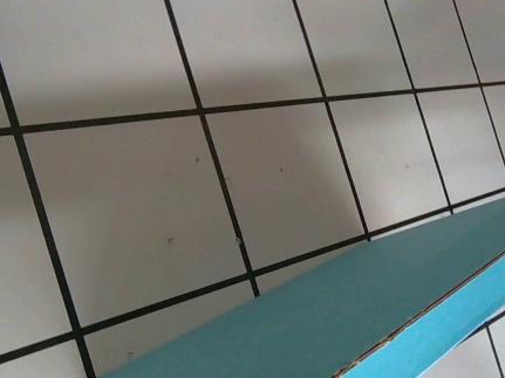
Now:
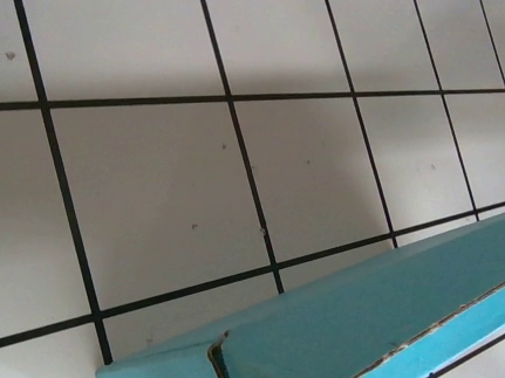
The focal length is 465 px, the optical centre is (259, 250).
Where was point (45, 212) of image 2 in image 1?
[22, 235]
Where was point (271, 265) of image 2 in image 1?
[247, 273]
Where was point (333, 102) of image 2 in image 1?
[305, 108]
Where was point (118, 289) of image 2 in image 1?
[98, 306]
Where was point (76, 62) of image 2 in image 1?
[47, 86]
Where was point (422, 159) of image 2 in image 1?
[396, 159]
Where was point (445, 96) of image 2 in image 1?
[418, 95]
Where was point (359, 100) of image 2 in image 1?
[331, 104]
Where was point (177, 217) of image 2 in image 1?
[153, 232]
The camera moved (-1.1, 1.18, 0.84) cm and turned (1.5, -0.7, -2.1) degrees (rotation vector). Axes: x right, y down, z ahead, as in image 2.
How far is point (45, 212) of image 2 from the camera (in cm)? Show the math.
Same point in image 1: (22, 235)
Lens distortion: small
With the camera's turn undone = (22, 235) rotated by (-1.5, 0.7, 2.1) degrees = (30, 239)
Disparity in y = 239 - 212 = 27 px
Pixels from centre = 239 - 250 = -11 px
Depth = (focal length * move down - pixels from centre * move ahead) / disparity = (465 * 1.18 - (-11) * 0.84) / 27 = (548.7 - (-9.24)) / 27 = 557.94 / 27 = 20.7 cm
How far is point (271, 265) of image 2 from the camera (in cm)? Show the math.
Same point in image 1: (247, 273)
Lens distortion: small
With the camera's turn undone = (247, 273) rotated by (-1.5, 0.7, 2.1) degrees = (252, 285)
Disparity in y = 285 - 265 = 20 px
Pixels from centre = 285 - 250 = 35 px
Depth = (focal length * move down - pixels from centre * move ahead) / disparity = (465 * 1.18 - 35 * 0.84) / 20 = (548.7 - 29.4) / 20 = 519.3 / 20 = 26.0 cm
